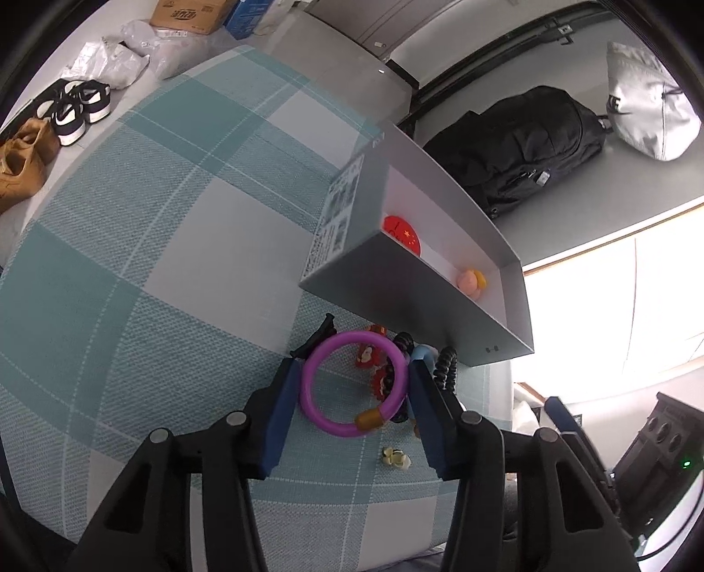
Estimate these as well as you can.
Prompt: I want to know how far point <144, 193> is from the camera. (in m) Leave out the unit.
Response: 0.095

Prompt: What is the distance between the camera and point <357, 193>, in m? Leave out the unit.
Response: 0.129

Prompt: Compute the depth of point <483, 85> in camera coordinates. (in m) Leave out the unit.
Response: 0.766

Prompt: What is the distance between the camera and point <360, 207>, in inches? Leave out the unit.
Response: 4.6

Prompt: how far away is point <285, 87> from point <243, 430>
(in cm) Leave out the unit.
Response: 25.3

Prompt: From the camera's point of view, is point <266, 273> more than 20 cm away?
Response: no

